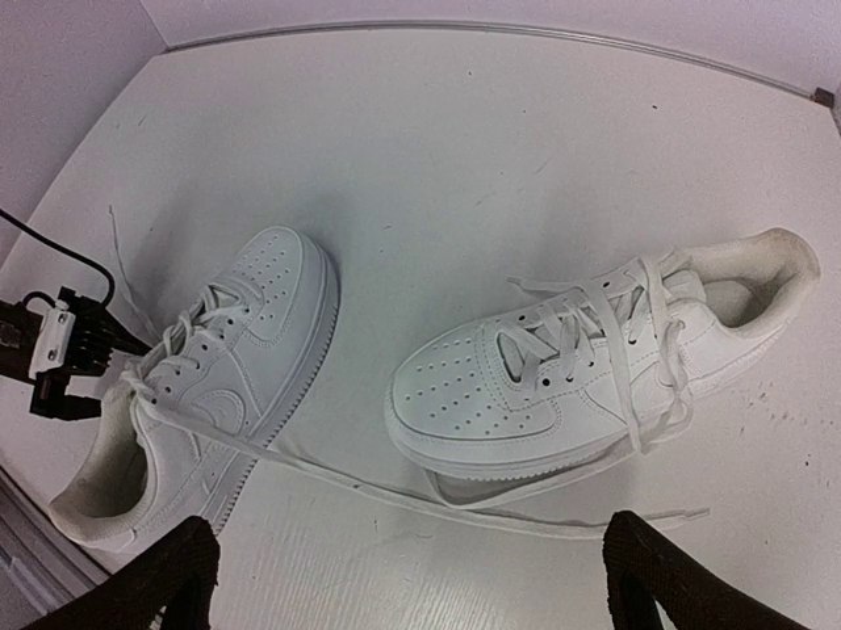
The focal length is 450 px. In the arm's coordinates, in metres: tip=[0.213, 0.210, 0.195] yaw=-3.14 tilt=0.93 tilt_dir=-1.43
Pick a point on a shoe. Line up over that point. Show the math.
Shoe: at (220, 386)
Spot straight below the gripper: (470, 527)
Gap right in the picture ≈ -0.151 m
Gap up in the picture ≈ 0.084 m
Picture right, in the arm's axes = (cos(yaw), sin(yaw)) = (cos(-3.14), sin(-3.14)) = (-1.000, -0.002)
Picture up, in the arm's axes = (-sin(yaw), cos(yaw)) = (0.002, -1.000)
Move = gap right · picture right + gap up · picture up = -0.151 · (-1.000, -0.002) + 0.084 · (0.002, -1.000) = (0.151, -0.084) m
Goal = tip + move = (0.213, 0.210) + (0.151, -0.084) = (0.364, 0.126) m
Distance to move = √(0.151² + (-0.084)²) = 0.173 m
Lined up before moving (within 0.02 m)? 0.173 ≥ 0.02, so no
